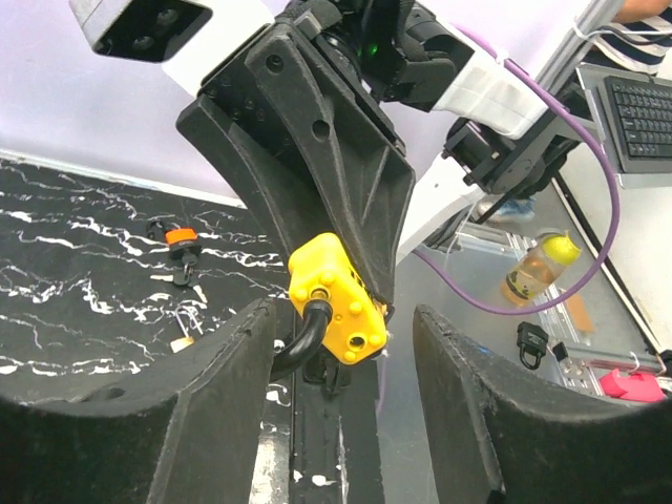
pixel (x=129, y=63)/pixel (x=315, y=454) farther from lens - pixel (x=129, y=63)
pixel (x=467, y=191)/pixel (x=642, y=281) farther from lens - pixel (x=642, y=281)
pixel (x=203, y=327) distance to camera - 640 mm
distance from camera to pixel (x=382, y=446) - 613 mm
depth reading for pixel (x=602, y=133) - 630 mm
